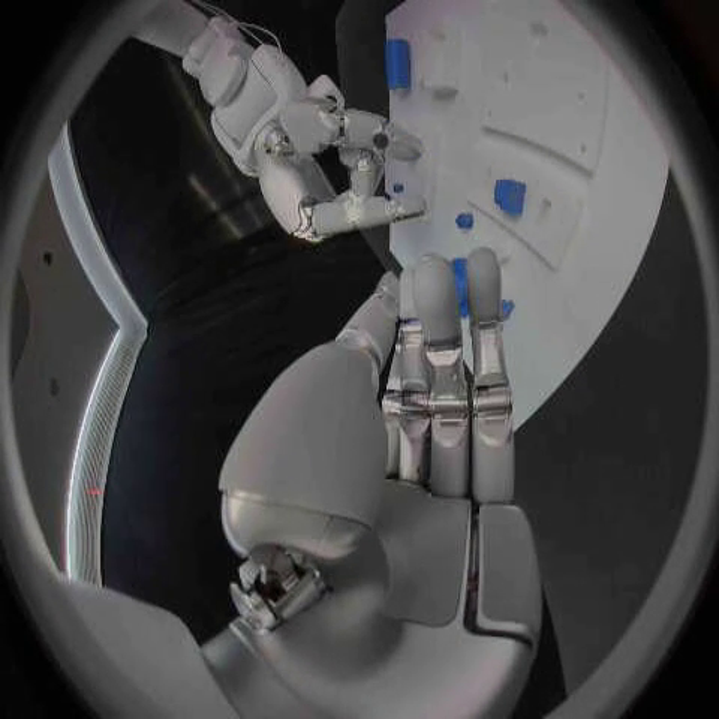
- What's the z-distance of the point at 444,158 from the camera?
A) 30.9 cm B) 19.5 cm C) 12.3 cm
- B
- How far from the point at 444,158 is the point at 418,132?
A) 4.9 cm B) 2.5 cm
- A
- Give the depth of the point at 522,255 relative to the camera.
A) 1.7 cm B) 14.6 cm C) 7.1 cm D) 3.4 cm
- B
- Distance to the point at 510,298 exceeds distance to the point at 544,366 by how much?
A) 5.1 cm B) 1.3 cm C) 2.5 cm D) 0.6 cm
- C
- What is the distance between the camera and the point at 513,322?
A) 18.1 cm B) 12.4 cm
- A
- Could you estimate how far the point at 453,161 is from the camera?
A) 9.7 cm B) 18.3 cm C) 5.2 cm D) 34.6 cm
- B
